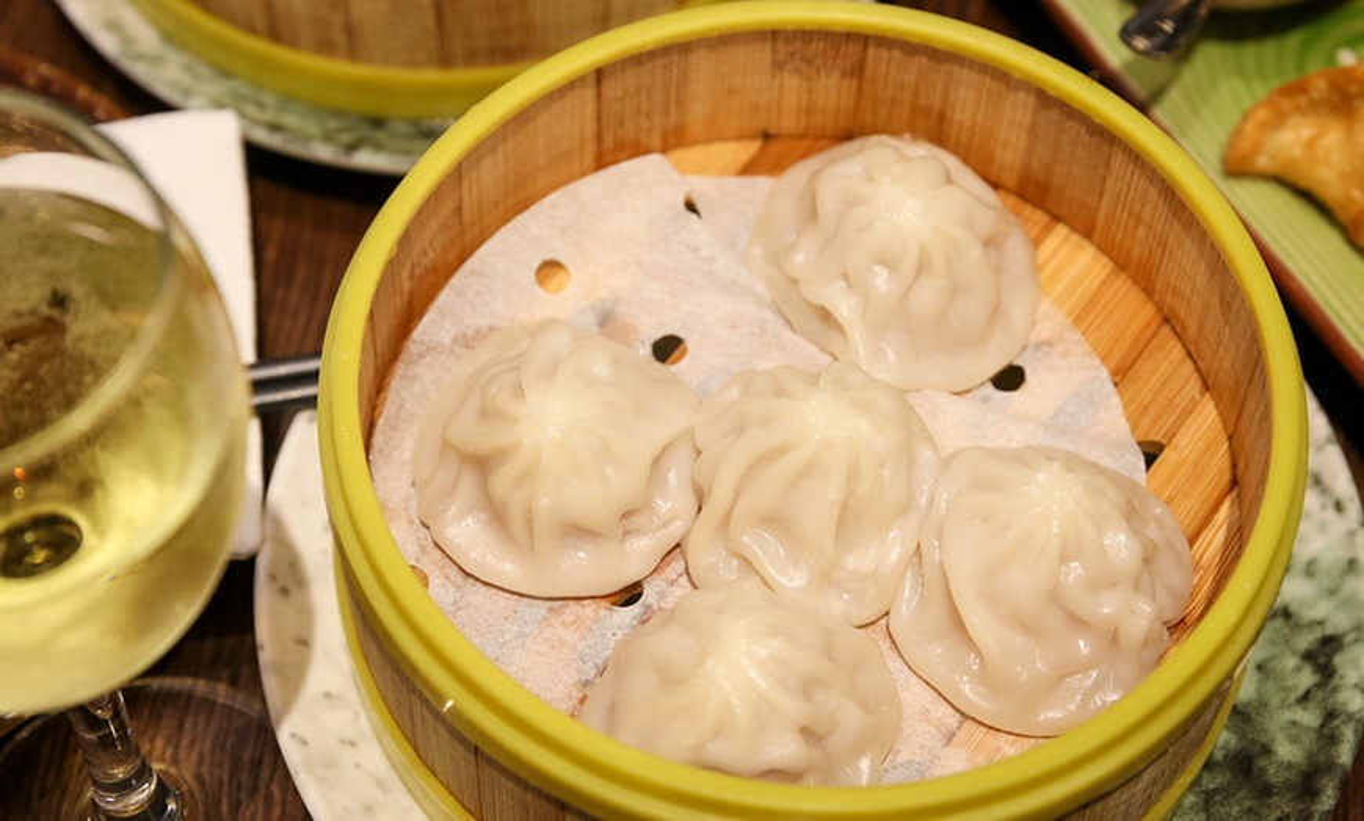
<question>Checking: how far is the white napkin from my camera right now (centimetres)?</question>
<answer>65.1</answer>
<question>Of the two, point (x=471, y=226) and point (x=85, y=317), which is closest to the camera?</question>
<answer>point (x=85, y=317)</answer>
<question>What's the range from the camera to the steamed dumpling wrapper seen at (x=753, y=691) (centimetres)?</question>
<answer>52.6</answer>
